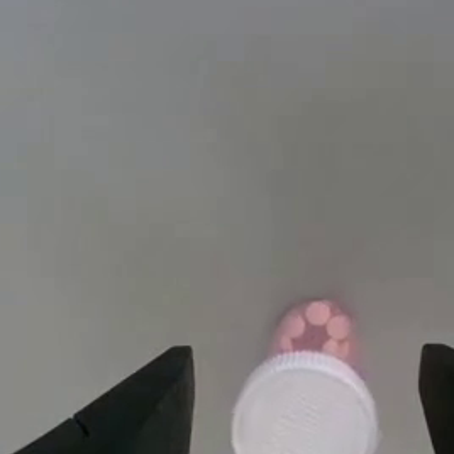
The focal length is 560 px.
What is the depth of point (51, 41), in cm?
15.4
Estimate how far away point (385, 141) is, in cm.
14.6
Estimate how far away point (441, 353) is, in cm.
10.5
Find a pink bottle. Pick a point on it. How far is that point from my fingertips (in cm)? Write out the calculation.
Where the fingertips would meet: pixel (324, 379), depth ≈ 10.9 cm
Pink bottle: pixel (307, 422), depth ≈ 9.5 cm
Ahead = object depth − fingertip depth = 9.5 − 10.9 = -1.4 cm
Right of the fingertips ≈ -0.4 cm
Down from the fingertips ≈ 0.5 cm
Straight-line distance = √(ahead² + right² + down²) = √((-1.4)² + (-0.4)² + 0.5²) = 1.5 cm
